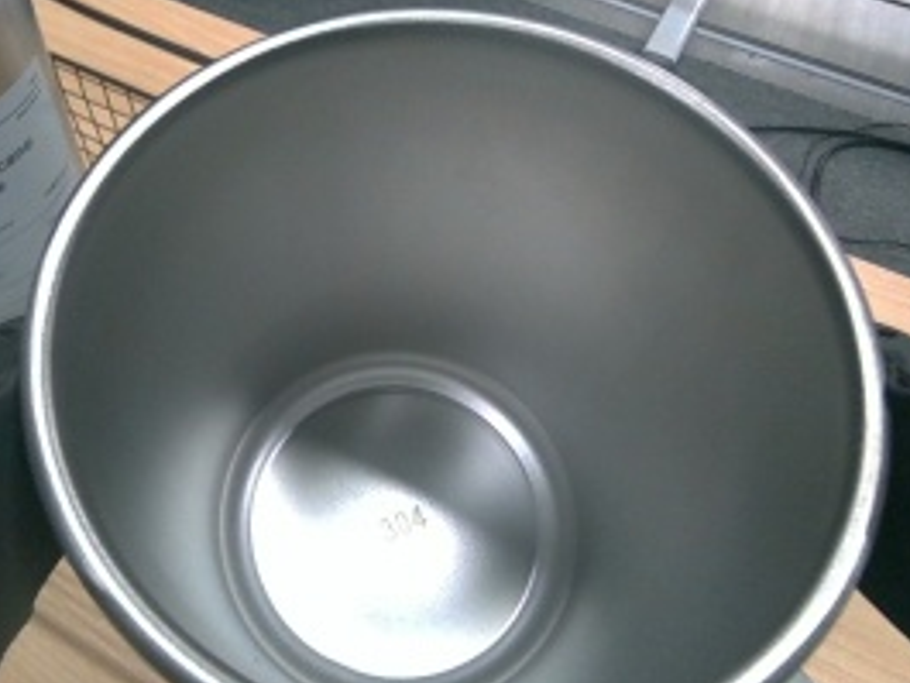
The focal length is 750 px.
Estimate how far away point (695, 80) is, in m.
1.50
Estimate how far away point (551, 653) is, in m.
0.10
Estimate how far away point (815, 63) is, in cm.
155.7
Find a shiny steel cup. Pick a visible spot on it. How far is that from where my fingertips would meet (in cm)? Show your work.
Where the fingertips would meet: pixel (425, 334), depth ≈ 11.2 cm
Shiny steel cup: pixel (455, 396), depth ≈ 12.3 cm
Ahead = object depth - fingertip depth = 12.3 - 11.2 = 1.1 cm
Right of the fingertips ≈ 0.6 cm
Down from the fingertips ≈ 1.1 cm
Straight-line distance = √(ahead² + right² + down²) = √(1.1² + 0.6² + 1.1²) = 1.7 cm
